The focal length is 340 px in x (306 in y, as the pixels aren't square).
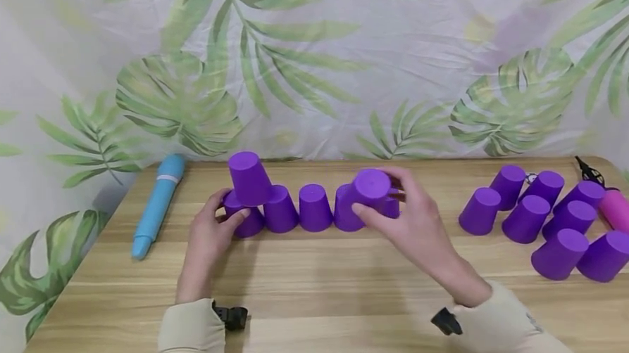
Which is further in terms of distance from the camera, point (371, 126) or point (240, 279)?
point (371, 126)

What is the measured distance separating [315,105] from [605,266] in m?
0.557

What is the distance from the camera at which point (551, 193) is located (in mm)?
540

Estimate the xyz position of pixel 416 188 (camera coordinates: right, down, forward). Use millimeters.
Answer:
(113, 15, 367)

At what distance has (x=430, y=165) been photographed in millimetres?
718

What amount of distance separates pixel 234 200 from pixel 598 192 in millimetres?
603

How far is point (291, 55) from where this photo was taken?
0.572m

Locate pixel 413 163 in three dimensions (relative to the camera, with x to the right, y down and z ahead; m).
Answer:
(0.219, -0.031, 0.732)

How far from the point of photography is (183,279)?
1.554ft

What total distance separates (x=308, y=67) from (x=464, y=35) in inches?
10.50

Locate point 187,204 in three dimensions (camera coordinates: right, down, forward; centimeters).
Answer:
(-23.5, 5.8, 69.2)

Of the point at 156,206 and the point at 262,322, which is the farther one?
the point at 156,206

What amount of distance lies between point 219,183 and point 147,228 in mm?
154

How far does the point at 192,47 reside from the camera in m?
0.540

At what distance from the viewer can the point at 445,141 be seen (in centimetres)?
67.7

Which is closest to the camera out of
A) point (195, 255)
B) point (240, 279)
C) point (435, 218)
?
point (435, 218)

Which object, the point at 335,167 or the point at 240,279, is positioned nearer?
the point at 240,279

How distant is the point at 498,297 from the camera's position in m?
0.332

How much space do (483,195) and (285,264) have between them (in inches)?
13.73

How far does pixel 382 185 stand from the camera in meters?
0.392

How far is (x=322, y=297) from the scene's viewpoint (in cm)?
52.6

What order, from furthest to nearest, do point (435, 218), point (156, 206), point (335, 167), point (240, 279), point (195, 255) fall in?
point (335, 167), point (156, 206), point (240, 279), point (195, 255), point (435, 218)

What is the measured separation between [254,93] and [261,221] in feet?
0.817
